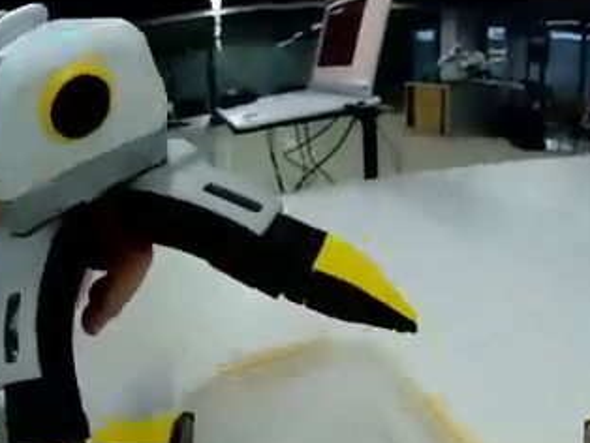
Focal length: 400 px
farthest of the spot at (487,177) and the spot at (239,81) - the spot at (239,81)
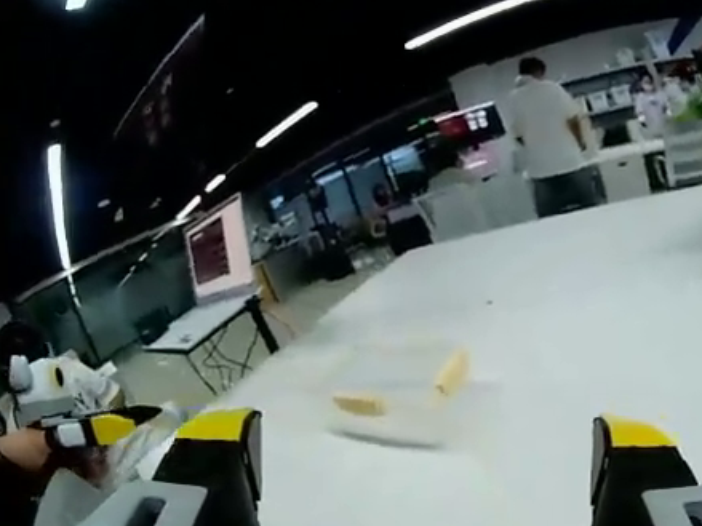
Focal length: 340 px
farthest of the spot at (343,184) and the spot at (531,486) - the spot at (343,184)
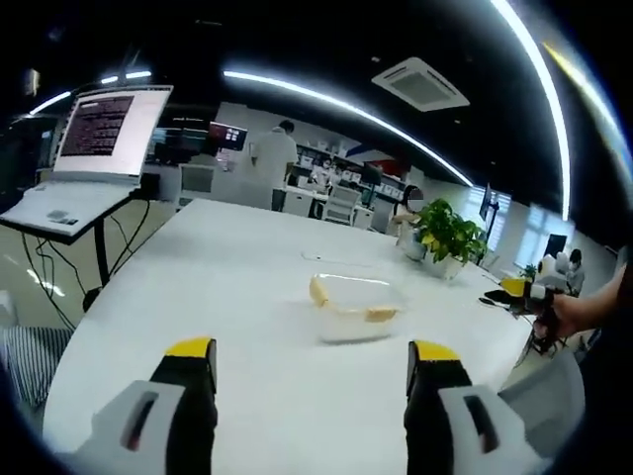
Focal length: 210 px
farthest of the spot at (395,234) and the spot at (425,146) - the spot at (425,146)
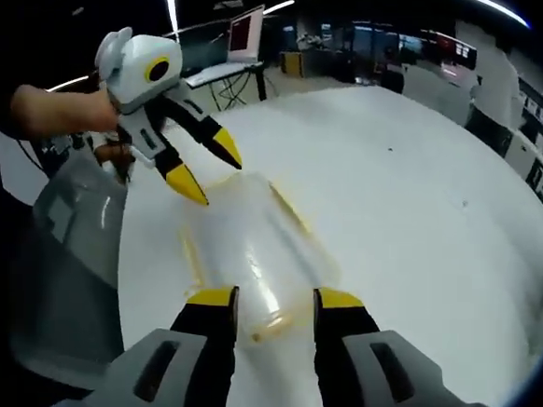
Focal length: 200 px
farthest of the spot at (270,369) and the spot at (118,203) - the spot at (118,203)
